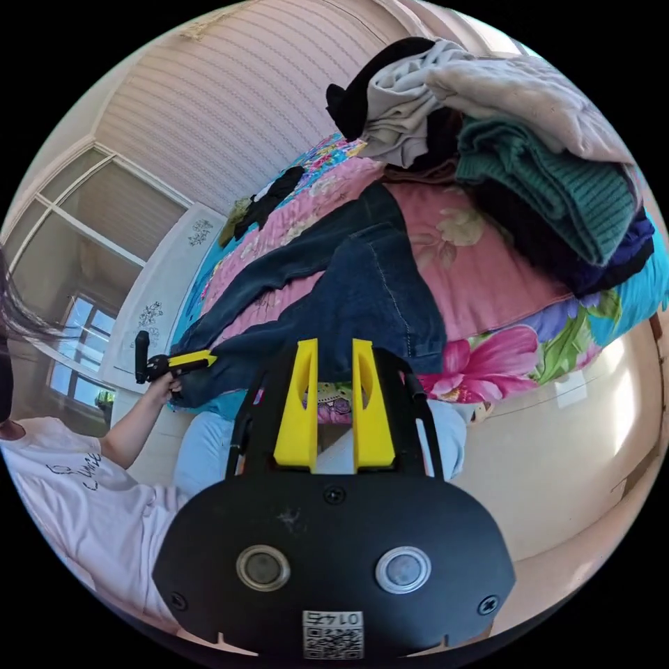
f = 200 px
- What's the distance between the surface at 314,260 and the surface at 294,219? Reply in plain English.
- distance from the surface at 314,260 to the surface at 294,219 is roughly 34.9 centimeters
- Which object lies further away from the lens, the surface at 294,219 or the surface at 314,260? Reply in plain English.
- Of the two, the surface at 294,219 and the surface at 314,260, the farther is the surface at 294,219.
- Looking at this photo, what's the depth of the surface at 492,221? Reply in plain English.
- The distance between the lens and the surface at 492,221 is 20.6 centimeters.
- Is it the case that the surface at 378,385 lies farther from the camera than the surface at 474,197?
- no
